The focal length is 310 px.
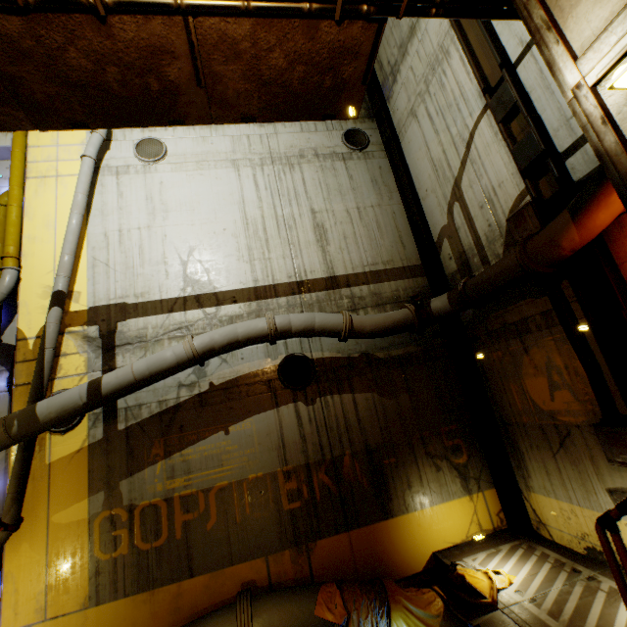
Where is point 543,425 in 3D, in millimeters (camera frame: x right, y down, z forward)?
(4154, 2028, 5668)

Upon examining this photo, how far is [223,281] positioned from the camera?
293 inches

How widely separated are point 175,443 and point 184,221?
5.12 metres

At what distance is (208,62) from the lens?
3.38 m

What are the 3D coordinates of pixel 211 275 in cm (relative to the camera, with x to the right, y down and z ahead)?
(-243, -90, 745)

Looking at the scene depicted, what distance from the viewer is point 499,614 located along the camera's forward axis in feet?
14.3

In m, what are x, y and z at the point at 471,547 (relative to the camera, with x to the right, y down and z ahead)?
(3.12, 4.61, 6.19)

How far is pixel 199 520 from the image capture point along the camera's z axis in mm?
5957

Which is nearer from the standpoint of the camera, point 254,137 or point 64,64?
point 64,64

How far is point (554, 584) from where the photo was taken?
472 cm

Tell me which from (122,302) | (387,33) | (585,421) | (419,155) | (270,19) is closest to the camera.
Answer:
(270,19)

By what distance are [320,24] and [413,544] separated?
848 cm

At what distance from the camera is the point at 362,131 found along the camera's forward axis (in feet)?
30.7

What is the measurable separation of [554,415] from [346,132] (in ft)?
28.6

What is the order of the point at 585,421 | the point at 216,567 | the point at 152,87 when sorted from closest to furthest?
the point at 152,87, the point at 585,421, the point at 216,567

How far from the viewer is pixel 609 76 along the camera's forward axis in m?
1.79

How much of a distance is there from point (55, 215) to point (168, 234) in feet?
8.55

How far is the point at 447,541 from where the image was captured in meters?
6.43

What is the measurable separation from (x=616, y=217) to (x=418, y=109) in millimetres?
5522

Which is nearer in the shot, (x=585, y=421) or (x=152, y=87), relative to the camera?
(x=152, y=87)

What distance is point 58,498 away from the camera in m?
5.77

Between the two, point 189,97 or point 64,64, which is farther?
point 189,97

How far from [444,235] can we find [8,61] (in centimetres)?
765
